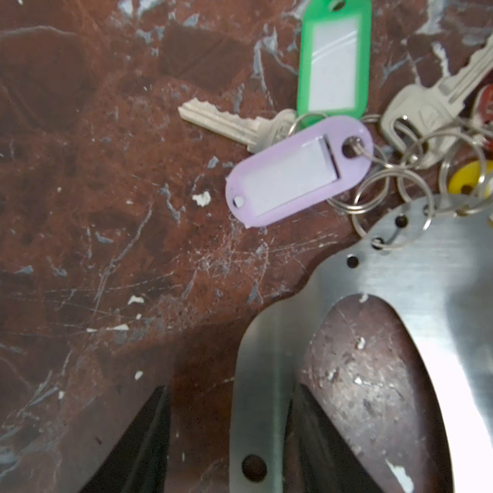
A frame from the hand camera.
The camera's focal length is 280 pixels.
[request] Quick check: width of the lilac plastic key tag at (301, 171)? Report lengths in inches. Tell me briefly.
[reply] Just about 0.9 in.
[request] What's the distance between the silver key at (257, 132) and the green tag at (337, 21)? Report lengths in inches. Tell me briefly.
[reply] Best guess: 1.8 in.
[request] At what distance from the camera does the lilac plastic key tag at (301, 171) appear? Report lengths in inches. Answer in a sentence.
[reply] I'd estimate 3.5 in.
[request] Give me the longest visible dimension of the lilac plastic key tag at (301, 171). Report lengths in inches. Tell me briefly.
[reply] Around 1.9 in, longest side.
